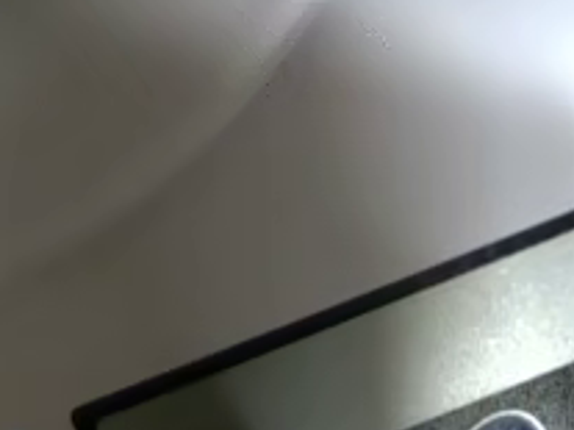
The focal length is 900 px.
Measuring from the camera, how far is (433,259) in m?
0.096

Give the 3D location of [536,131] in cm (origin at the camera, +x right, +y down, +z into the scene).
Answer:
(2.6, -0.9, 9.7)

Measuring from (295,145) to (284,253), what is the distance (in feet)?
0.037

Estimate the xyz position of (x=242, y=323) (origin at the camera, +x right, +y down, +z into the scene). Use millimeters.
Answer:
(-5, 11, 94)

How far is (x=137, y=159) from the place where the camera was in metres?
0.092

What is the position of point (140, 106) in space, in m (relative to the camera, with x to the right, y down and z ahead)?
(-0.015, -0.011, 0.091)

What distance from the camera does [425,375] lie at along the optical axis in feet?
0.318

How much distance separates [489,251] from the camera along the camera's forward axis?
97 mm

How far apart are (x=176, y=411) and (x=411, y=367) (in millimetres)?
25

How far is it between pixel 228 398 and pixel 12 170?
32mm

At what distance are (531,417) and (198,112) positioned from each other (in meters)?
0.048

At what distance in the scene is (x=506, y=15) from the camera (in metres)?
0.097

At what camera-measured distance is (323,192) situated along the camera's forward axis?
0.095m

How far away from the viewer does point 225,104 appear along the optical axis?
0.305 ft

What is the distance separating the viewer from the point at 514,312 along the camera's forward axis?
9.8 cm

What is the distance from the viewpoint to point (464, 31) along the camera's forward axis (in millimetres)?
96

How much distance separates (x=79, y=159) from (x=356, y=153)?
0.029 m
